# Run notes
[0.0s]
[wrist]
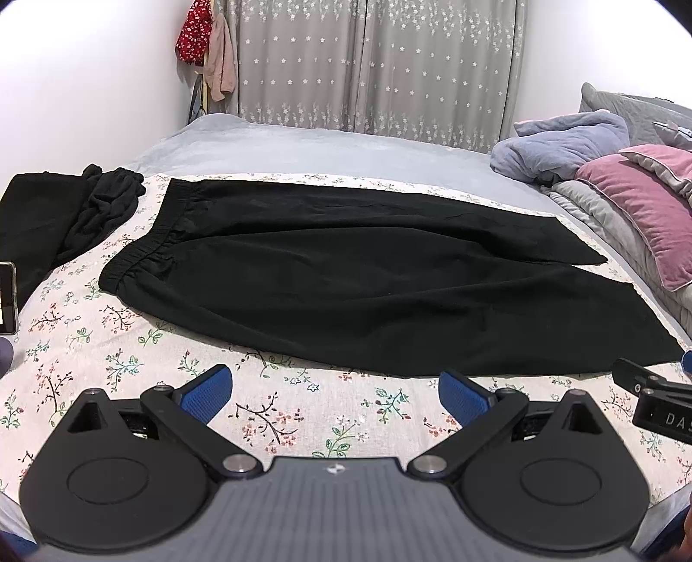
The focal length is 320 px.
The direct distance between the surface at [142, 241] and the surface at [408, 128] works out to 2.191 m.
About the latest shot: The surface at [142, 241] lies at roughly 0.373 m from the camera.
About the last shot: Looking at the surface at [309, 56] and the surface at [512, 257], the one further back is the surface at [309, 56].
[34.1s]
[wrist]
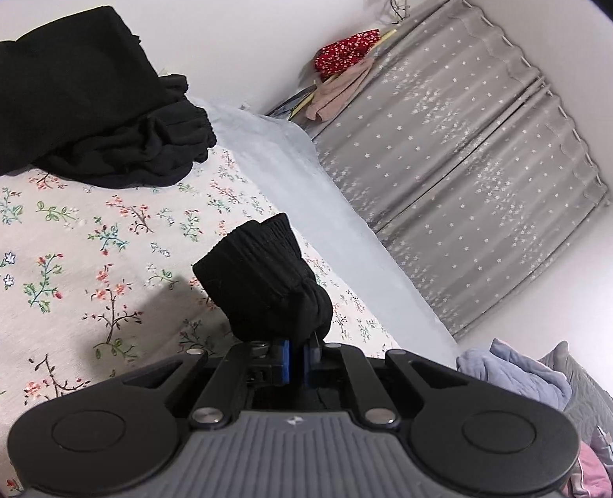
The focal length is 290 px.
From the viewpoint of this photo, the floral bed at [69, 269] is 0.170 m away.
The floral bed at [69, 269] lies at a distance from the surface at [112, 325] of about 0.057 m.
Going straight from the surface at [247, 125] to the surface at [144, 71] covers 0.644 m.
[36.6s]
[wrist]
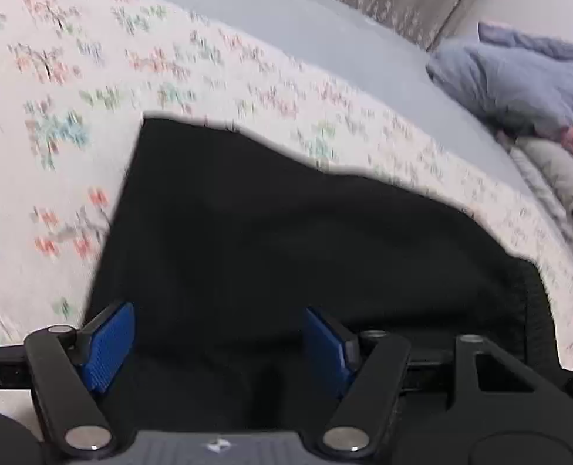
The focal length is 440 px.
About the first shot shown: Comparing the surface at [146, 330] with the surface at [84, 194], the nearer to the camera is the surface at [146, 330].
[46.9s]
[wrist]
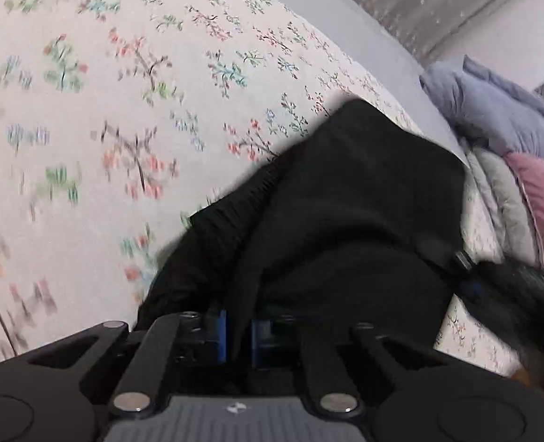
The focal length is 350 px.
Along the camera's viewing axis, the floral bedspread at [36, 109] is 0.152 m out.
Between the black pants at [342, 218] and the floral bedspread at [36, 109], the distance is 0.186 m.
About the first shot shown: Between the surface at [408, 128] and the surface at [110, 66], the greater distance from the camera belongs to the surface at [408, 128].
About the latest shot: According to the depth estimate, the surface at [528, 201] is 0.706 m from the camera.
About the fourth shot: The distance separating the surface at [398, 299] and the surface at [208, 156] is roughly 0.148 m.
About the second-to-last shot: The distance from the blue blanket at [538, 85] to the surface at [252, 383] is 0.936 m.
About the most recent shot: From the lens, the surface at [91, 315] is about 0.133 m away.
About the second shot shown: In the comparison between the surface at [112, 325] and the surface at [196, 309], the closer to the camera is the surface at [112, 325].
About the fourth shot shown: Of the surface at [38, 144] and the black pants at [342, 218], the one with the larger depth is the black pants at [342, 218].
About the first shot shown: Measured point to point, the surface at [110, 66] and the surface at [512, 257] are 1.928 m apart.
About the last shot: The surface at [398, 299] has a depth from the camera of 0.190 m.
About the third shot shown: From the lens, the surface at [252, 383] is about 0.162 m away.
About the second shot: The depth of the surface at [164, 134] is 0.334 m.
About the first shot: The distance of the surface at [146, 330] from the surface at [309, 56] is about 2.261 m.
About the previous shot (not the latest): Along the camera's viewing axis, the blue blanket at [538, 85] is 0.803 m out.
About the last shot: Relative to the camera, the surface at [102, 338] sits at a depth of 0.082 m.
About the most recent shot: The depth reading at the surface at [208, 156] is 0.222 m.
